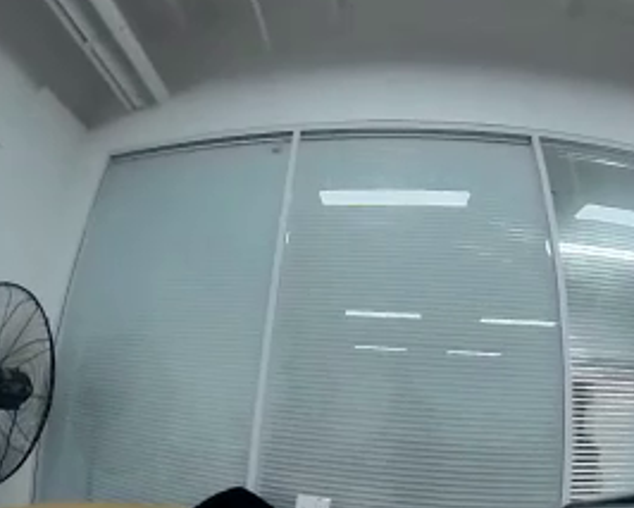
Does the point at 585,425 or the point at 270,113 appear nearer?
the point at 585,425

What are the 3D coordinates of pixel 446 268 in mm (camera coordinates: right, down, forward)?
(463, 40, 1260)

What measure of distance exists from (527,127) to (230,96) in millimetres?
1413

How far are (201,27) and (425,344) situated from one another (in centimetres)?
236.5

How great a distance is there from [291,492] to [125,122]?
203.7 cm

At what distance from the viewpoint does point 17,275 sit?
4.476 feet

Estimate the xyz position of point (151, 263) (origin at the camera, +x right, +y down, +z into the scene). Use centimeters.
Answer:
(-70.3, 2.0, 146.8)

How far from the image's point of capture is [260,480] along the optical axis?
3.322 ft

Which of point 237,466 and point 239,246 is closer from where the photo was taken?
point 237,466

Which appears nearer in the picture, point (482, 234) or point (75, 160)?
point (482, 234)

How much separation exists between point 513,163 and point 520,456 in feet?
3.737

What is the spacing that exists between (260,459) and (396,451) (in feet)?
1.489

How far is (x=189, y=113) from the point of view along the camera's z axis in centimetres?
183.7

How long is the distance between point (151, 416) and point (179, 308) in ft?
1.414

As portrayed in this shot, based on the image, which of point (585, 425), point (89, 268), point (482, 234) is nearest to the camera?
point (585, 425)

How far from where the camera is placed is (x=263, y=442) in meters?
1.073

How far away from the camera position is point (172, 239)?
150.6 cm

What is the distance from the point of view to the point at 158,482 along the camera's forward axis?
41.23 inches

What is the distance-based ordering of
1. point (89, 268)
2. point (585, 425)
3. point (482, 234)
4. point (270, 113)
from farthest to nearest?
point (270, 113) → point (89, 268) → point (482, 234) → point (585, 425)

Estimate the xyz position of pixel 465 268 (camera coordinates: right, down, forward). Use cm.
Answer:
(53.2, 3.7, 125.0)

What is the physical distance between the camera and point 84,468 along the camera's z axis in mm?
1098

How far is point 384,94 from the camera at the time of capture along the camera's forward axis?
1.685 m

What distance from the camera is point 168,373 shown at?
4.058 ft
